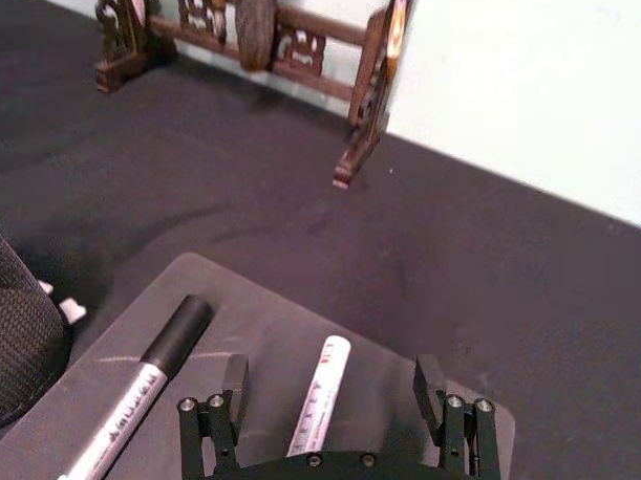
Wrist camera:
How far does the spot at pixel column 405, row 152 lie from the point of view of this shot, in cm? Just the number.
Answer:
38.1
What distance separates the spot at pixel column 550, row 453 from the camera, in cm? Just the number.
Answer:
22.2
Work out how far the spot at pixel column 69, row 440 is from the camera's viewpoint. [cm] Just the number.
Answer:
19.6
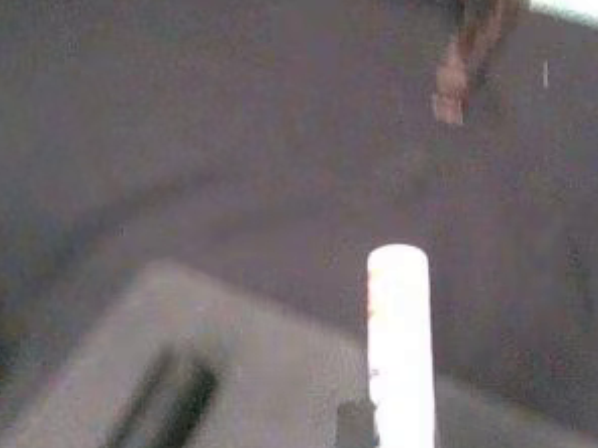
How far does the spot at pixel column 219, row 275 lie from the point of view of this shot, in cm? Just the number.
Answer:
28.2
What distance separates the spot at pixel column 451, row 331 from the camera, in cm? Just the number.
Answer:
26.2
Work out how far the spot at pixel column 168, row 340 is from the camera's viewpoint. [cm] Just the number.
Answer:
26.6
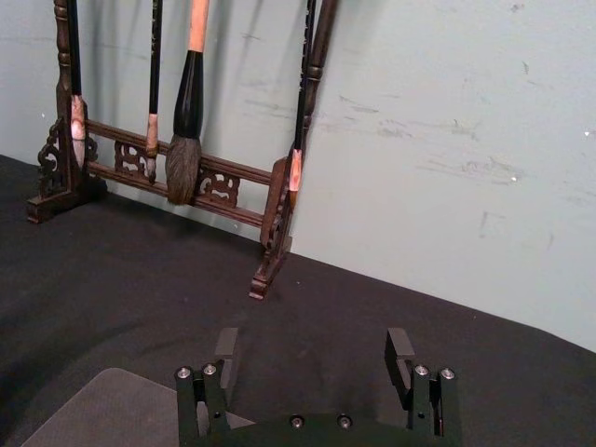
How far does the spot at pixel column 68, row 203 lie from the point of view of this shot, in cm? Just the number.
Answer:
40.8
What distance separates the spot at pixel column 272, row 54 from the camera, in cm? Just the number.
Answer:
35.4
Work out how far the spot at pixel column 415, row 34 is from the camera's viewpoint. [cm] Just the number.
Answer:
31.2
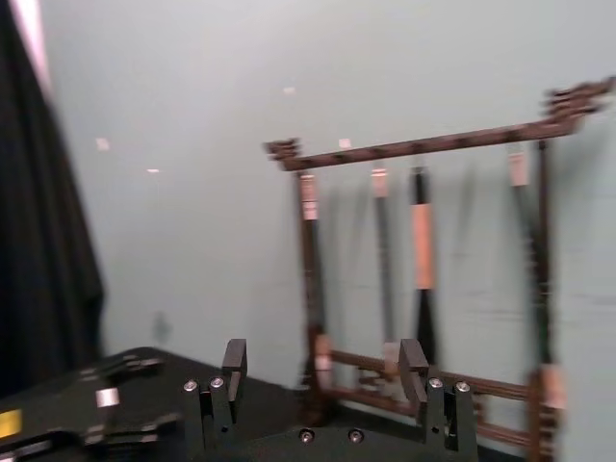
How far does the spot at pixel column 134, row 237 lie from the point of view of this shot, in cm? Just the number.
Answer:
79.7
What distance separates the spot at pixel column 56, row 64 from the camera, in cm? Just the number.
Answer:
89.7
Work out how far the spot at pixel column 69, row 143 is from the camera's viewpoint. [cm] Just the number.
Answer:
90.5
